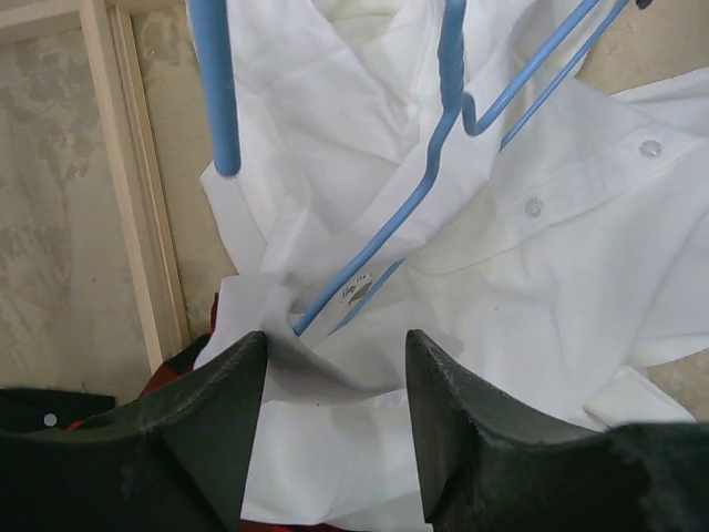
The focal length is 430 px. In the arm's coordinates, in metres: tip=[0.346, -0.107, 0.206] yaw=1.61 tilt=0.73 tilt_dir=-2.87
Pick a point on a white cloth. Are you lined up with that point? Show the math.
White cloth: at (557, 282)
Going straight down, the gripper lands at: (380, 290)
Offset right in the picture ≈ 0.103 m
Offset up in the picture ≈ 0.005 m
Picture right, in the arm's axes = (cos(yaw), sin(yaw)) = (cos(1.61), sin(1.61)) = (-0.039, 0.999)
Picture up, in the arm's axes = (-sin(yaw), cos(yaw)) = (-0.999, -0.039)
Move = offset right × picture right + offset up × picture up = 0.103 × (-0.039, 0.999) + 0.005 × (-0.999, -0.039) = (-0.009, 0.103) m
Goal = tip + move = (0.346, -0.107) + (-0.009, 0.103) = (0.337, -0.004) m
Distance to move = √((-0.009)² + 0.103²) = 0.103 m
Lined up (within 0.02 m)? 0.103 ≥ 0.02, so no
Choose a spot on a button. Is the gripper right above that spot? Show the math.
Button: at (650, 149)
Going straight down, the gripper lands at: (380, 290)
Offset right in the picture ≈ 0.159 m
Offset up in the picture ≈ 0.085 m
Picture right, in the arm's axes = (cos(yaw), sin(yaw)) = (cos(1.61), sin(1.61)) = (-0.039, 0.999)
Picture up, in the arm's axes = (-sin(yaw), cos(yaw)) = (-0.999, -0.039)
Move = offset right × picture right + offset up × picture up = 0.159 × (-0.039, 0.999) + 0.085 × (-0.999, -0.039) = (-0.091, 0.156) m
Goal = tip + move = (0.346, -0.107) + (-0.091, 0.156) = (0.255, 0.049) m
Distance to move = √((-0.091)² + 0.156²) = 0.181 m
Lined up (within 0.02 m)? 0.181 ≥ 0.02, so no
